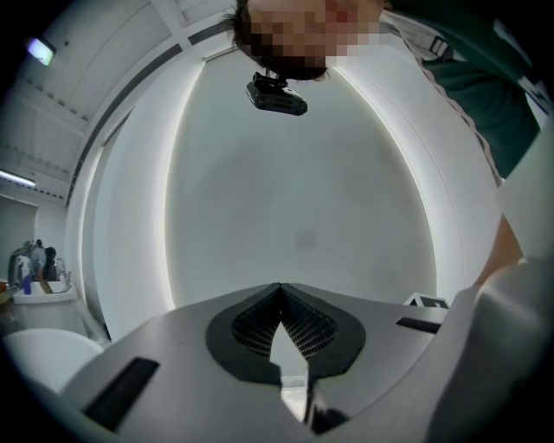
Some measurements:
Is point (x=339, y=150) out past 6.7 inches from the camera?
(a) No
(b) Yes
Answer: b
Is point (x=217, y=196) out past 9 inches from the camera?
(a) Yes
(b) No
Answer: a
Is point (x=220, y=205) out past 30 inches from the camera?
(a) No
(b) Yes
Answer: a
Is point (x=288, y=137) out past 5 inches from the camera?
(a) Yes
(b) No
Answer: a
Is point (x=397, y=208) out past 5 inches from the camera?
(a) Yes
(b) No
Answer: a
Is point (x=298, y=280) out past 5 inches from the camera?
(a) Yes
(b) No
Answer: a
